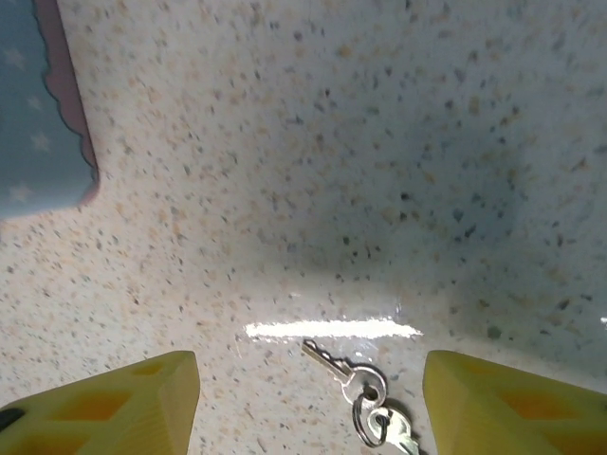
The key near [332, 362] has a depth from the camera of 12.0 cm.
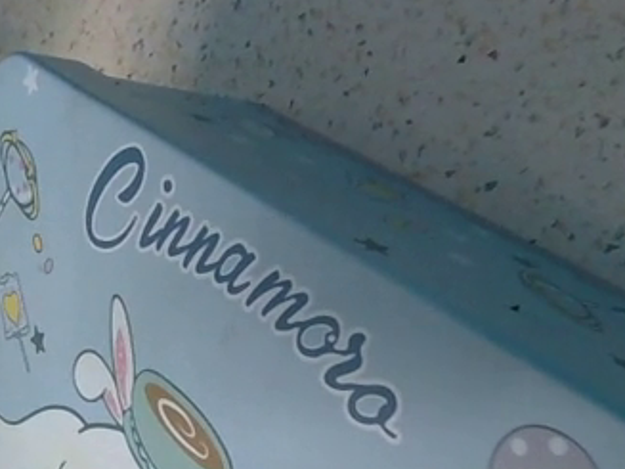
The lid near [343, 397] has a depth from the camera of 11.5 cm.
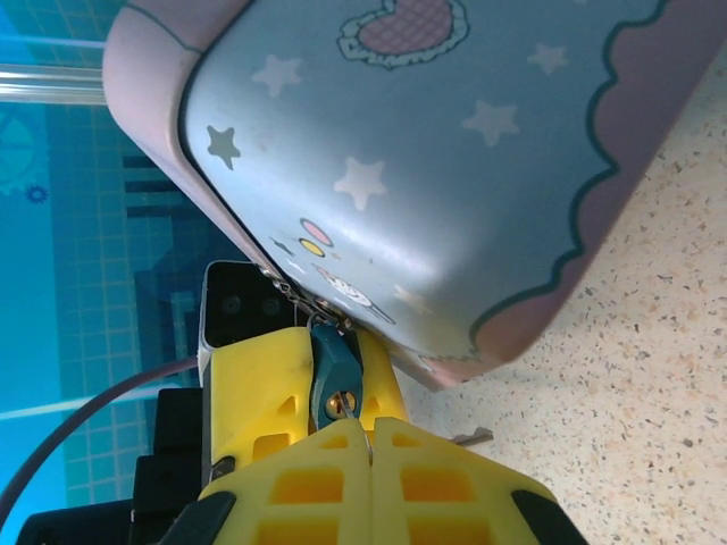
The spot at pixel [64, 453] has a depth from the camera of 63.8 cm.
